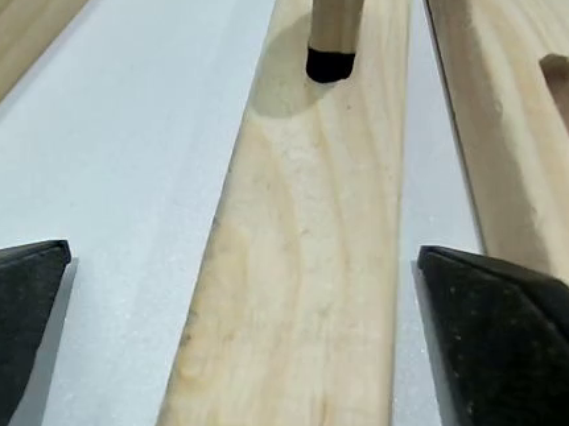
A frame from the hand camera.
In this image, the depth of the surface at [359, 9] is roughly 0.084m.
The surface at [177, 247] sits 0.098m from the camera.
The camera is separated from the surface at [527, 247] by 0.091m.
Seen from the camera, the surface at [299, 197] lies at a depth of 0.079m.
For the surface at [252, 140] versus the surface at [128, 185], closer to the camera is the surface at [252, 140].
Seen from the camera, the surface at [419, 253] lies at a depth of 0.102m.
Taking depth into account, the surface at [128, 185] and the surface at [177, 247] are 0.024m apart.
